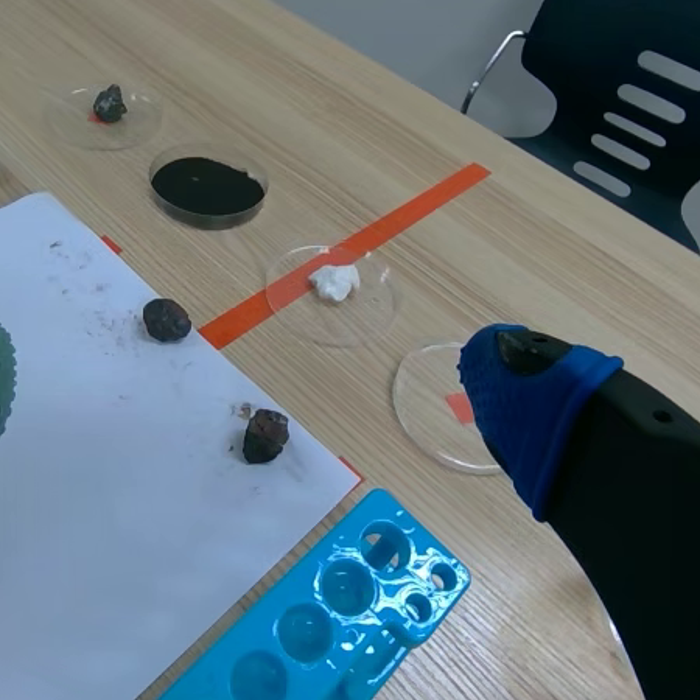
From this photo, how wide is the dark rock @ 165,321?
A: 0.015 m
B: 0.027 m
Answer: B
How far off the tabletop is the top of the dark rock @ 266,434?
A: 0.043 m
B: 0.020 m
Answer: B
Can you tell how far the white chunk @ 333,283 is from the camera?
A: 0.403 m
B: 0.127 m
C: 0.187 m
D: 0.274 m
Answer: A
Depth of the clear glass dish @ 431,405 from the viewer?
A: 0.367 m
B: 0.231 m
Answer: A
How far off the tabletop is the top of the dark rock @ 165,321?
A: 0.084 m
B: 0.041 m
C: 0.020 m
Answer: C
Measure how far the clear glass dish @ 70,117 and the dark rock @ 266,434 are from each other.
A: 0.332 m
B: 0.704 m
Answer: A
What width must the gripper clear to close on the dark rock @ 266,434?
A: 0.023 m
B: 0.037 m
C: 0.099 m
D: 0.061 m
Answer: A
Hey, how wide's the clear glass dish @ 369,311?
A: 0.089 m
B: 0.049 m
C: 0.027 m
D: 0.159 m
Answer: A
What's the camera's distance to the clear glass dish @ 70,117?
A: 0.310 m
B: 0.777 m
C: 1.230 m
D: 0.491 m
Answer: D
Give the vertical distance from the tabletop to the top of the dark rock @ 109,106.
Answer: 0.017 m
